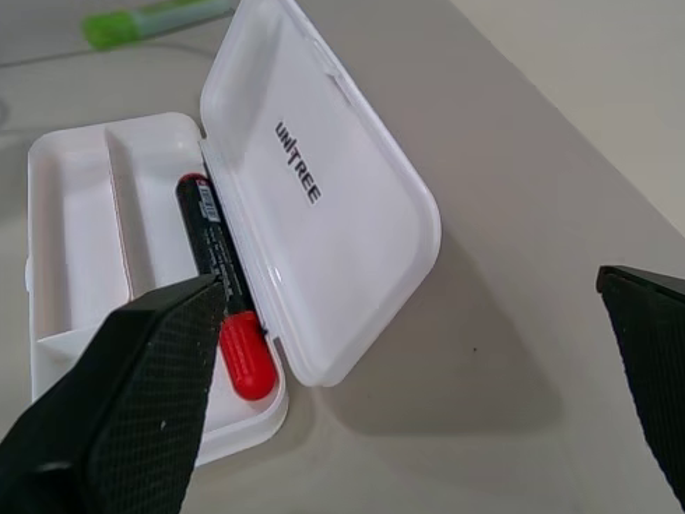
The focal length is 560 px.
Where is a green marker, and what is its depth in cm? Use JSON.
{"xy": [106, 31], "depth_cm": 36.7}
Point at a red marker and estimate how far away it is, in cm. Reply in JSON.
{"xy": [246, 356], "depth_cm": 20.7}
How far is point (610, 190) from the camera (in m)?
0.306
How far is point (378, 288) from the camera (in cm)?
17.5
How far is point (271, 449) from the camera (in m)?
0.199
